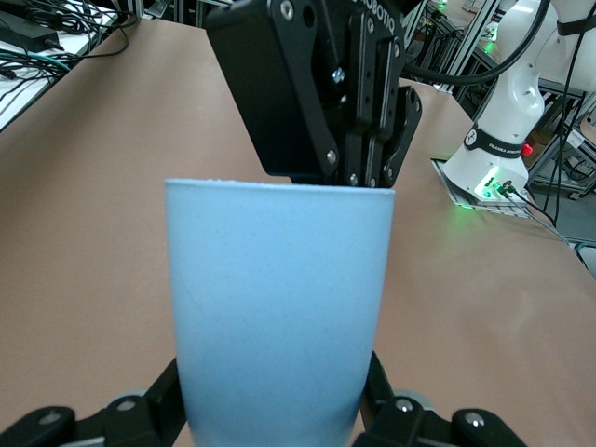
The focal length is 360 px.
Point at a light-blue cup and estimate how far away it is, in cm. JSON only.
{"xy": [277, 264], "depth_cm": 10.0}
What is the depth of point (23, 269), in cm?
46.8
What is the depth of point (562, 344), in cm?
58.7
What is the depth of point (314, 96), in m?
0.148
